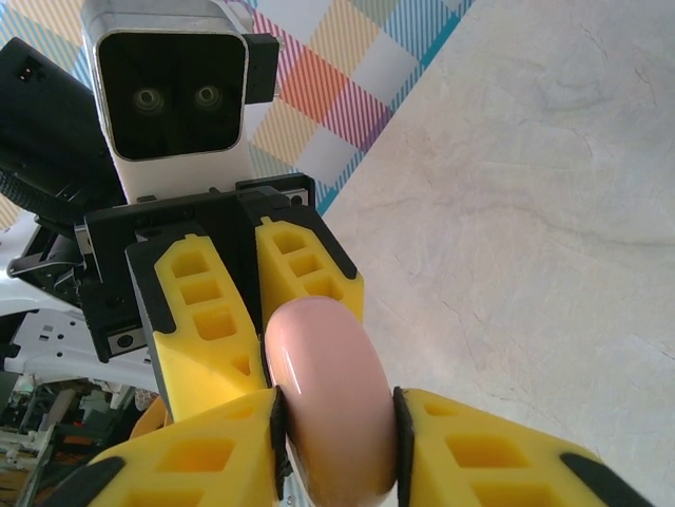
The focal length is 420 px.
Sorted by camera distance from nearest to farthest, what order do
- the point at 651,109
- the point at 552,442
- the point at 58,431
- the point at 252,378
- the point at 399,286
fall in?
1. the point at 552,442
2. the point at 252,378
3. the point at 651,109
4. the point at 399,286
5. the point at 58,431

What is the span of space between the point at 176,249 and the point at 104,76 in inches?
2.04

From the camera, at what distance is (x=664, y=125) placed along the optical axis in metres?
0.32

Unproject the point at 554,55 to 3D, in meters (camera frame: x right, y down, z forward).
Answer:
(0.235, -0.211, 0.435)

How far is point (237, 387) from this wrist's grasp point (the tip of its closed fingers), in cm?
2.7

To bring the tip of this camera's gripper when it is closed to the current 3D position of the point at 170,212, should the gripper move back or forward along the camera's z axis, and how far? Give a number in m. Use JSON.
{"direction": "forward", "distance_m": 0.055}

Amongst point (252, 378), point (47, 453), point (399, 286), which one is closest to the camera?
point (252, 378)

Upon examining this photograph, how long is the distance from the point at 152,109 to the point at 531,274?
336mm

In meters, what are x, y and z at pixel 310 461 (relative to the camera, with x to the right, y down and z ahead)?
(-0.004, 0.039, 0.078)

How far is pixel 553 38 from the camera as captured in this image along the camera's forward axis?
1.461ft

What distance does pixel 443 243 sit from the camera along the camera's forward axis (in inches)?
18.33

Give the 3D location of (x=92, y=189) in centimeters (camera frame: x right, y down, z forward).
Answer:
(-11.5, -3.1, 19.7)

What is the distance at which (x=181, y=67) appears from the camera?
0.387 feet

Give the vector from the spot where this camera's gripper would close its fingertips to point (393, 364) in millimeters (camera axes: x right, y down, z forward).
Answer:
(66, 86, 363)

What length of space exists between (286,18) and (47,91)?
1.676 feet

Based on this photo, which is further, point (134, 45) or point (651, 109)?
point (651, 109)

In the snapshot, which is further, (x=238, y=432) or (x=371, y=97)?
(x=371, y=97)

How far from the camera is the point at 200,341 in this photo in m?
0.11

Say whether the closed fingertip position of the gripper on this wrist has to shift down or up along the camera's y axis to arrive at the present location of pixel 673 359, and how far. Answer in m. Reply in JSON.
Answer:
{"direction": "down", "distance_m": 0.031}

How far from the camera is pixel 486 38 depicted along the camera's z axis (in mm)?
540

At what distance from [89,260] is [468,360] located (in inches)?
12.96

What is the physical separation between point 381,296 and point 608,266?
0.847 feet

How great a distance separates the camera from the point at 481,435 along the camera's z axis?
6.9 cm

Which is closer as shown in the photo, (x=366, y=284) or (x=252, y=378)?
(x=252, y=378)

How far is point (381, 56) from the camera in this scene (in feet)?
2.20

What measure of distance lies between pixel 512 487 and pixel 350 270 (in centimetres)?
8.9

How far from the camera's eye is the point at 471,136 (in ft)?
1.62
